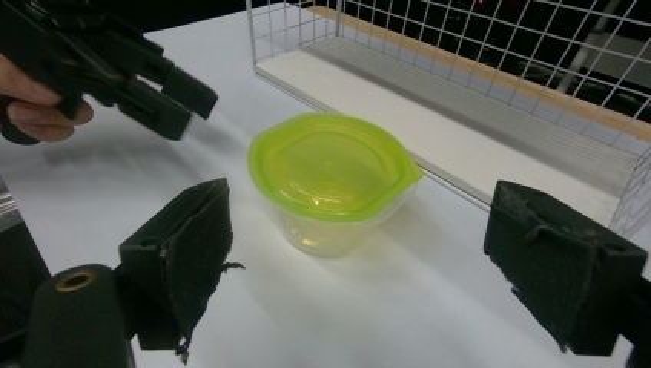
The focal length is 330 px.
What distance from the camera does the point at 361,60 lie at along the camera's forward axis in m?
0.438

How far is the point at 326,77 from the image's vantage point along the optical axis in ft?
1.318

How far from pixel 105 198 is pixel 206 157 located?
3.42 inches

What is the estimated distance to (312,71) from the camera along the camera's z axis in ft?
1.348

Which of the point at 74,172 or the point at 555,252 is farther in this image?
the point at 74,172

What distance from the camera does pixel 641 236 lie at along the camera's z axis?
0.252 metres

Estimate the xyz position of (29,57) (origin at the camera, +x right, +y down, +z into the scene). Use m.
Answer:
(-0.164, -0.070, 0.184)

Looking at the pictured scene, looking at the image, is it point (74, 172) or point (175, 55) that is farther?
point (175, 55)

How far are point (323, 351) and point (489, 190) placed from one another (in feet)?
0.596

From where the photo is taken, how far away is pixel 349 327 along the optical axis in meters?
0.200

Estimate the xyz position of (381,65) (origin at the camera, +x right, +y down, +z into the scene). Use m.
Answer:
(0.073, -0.153, 0.430)

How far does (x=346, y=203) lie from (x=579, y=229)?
5.23 inches

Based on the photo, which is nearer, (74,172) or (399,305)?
(399,305)

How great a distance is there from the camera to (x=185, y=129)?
21.9 cm

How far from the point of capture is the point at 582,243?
0.064 meters

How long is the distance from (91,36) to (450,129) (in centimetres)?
30.9

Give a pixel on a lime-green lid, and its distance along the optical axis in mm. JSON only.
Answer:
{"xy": [330, 164], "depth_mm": 221}

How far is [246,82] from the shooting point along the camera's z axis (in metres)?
0.413
